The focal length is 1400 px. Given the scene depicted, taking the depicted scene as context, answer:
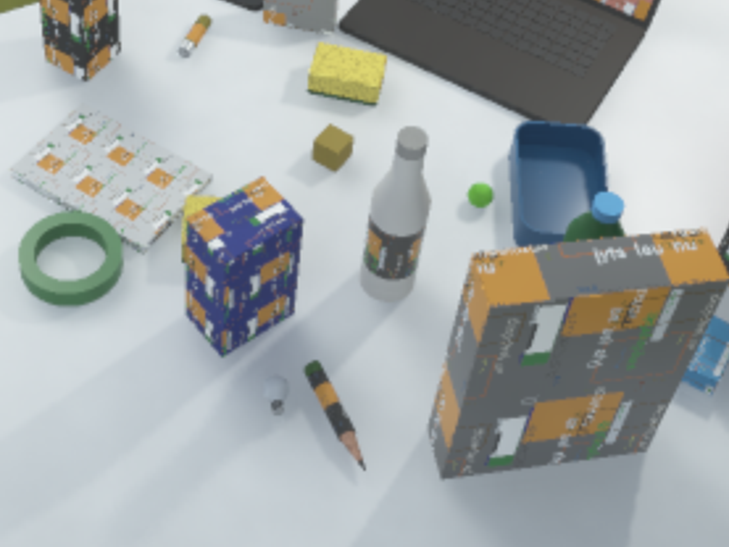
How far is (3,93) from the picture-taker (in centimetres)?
162.8

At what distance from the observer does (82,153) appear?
1.569 meters

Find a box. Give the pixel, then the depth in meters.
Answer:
(572, 348), 1.234 meters

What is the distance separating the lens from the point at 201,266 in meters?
1.367

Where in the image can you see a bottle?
(398, 222)

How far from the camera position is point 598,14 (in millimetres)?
1791

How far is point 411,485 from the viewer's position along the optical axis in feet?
4.531

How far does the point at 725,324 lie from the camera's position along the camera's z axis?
58.97 inches

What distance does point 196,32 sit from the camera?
5.555ft

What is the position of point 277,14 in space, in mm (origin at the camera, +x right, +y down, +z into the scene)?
(-109, -325, 1725)

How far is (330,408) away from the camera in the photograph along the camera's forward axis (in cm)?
140.2

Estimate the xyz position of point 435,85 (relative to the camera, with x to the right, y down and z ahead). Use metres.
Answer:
(0.087, -0.232, 1.704)
